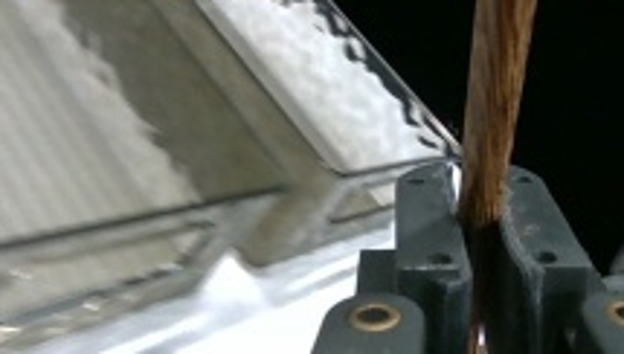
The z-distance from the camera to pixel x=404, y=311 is 71 millimeters.
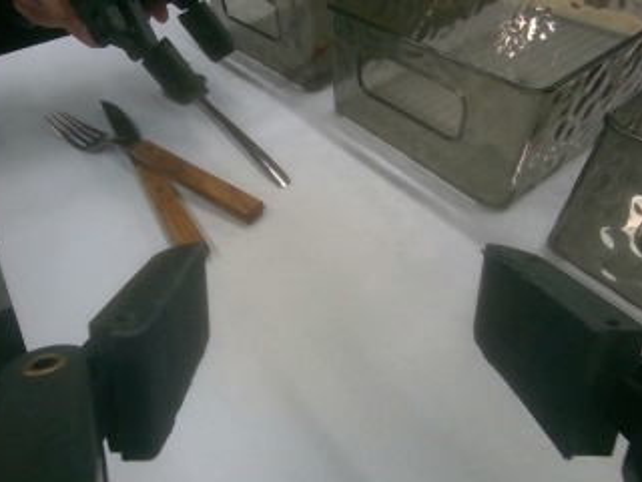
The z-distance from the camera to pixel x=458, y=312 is 212 millimeters.
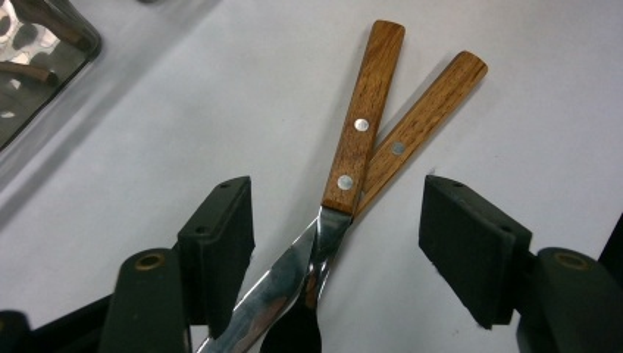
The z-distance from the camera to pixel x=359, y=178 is 126 millimeters.
